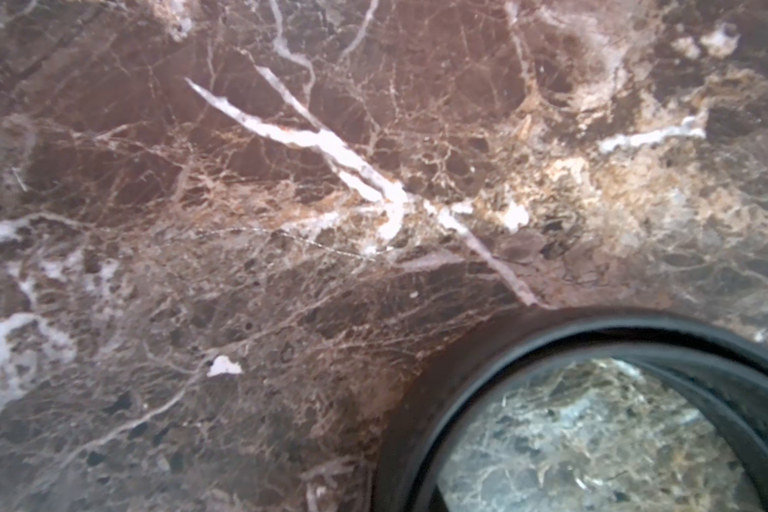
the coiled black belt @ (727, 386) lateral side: right
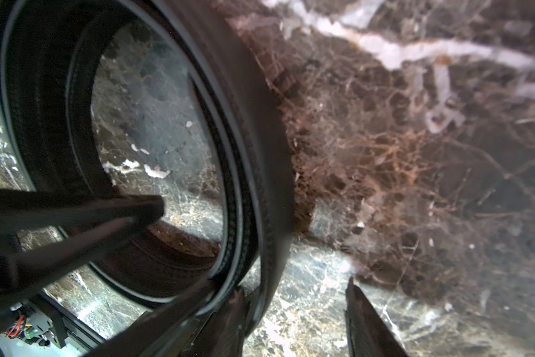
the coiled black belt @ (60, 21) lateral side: left
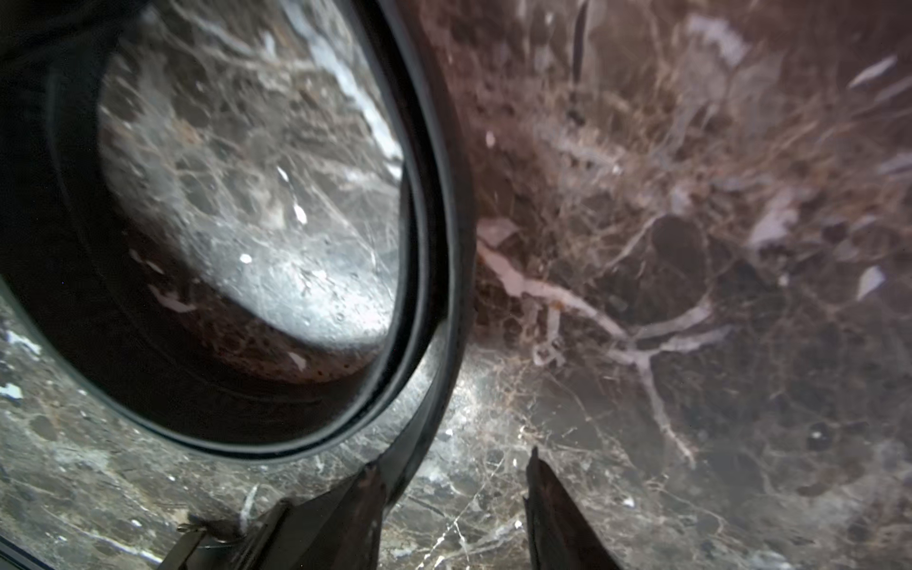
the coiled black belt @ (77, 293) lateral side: left
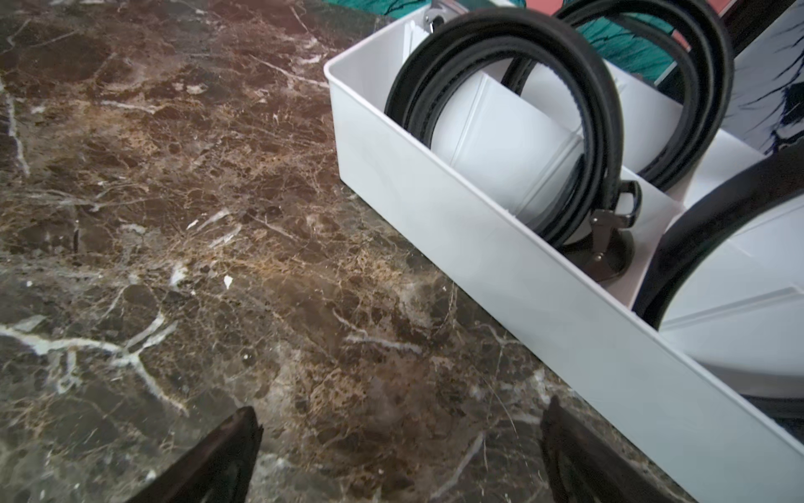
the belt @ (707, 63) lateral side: right
